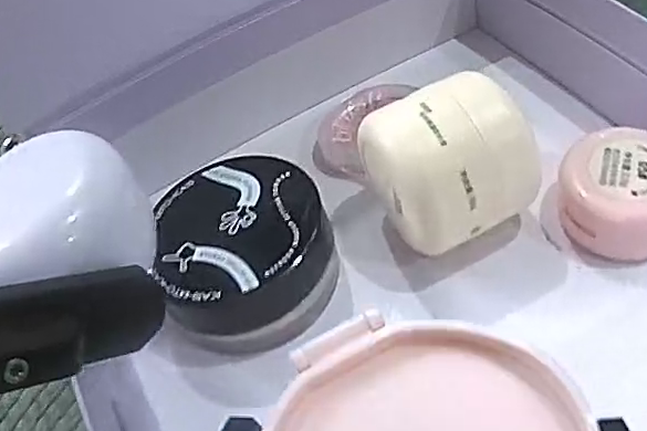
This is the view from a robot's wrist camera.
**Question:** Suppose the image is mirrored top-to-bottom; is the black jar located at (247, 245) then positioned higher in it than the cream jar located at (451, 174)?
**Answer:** yes

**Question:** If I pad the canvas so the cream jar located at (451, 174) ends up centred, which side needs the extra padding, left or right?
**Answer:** right

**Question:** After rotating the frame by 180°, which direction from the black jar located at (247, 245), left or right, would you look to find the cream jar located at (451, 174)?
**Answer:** left

